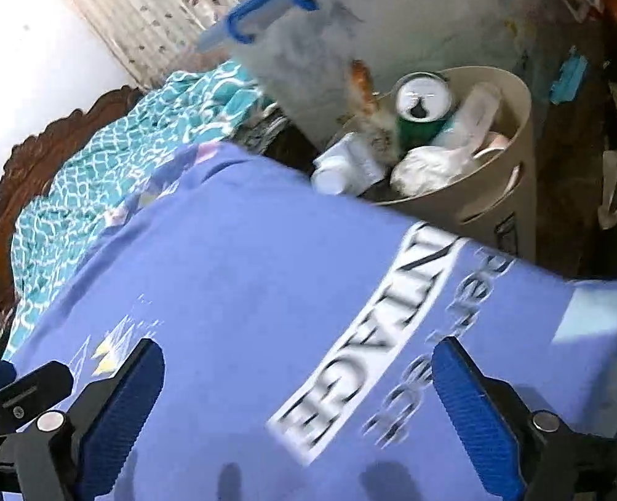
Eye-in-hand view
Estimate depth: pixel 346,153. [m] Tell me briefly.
Looks like 0.29 m.
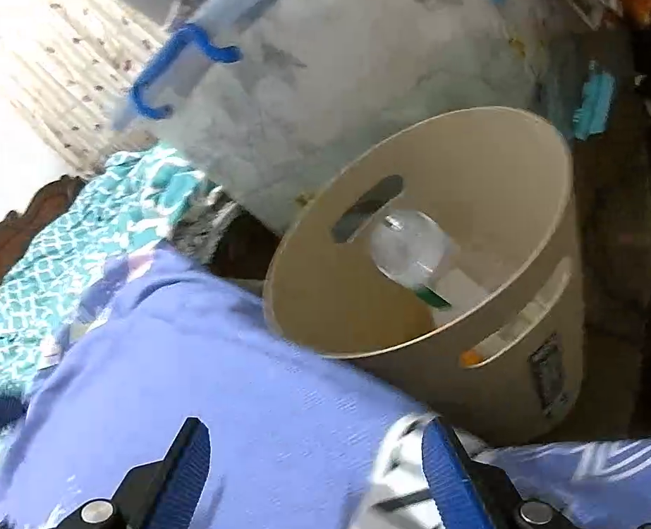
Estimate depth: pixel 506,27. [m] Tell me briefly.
Looks like 0.32 m.
